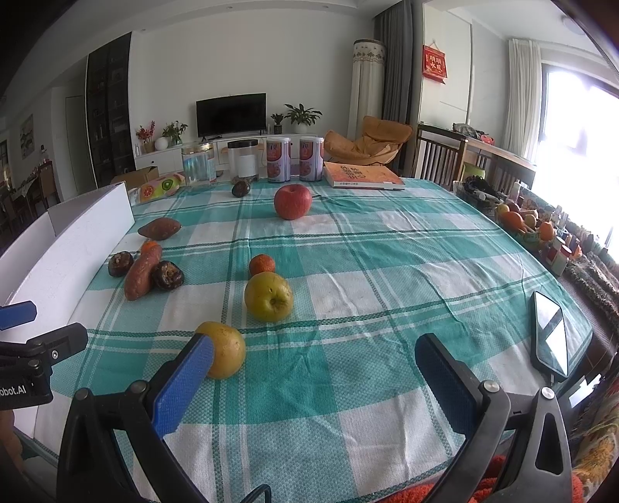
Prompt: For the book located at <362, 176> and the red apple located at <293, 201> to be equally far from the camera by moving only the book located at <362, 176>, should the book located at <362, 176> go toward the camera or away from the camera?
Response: toward the camera

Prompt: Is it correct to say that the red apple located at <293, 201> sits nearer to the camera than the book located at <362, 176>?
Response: yes

